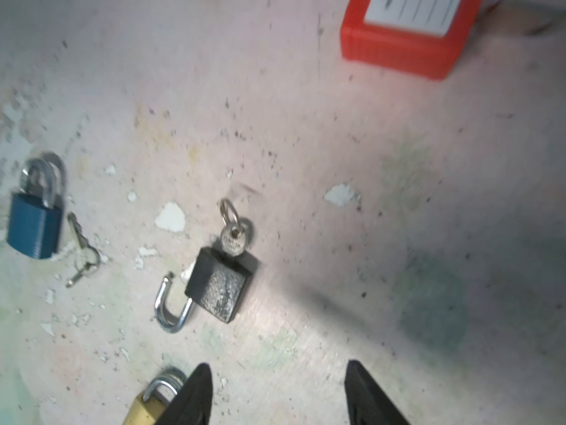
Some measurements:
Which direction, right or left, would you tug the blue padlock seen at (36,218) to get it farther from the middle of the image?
left

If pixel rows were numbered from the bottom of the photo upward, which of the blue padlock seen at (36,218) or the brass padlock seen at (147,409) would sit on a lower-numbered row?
the brass padlock

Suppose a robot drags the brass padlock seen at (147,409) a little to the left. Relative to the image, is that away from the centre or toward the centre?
away from the centre

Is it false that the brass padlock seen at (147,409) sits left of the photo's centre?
no

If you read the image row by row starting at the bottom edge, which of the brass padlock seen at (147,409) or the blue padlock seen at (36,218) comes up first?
the brass padlock

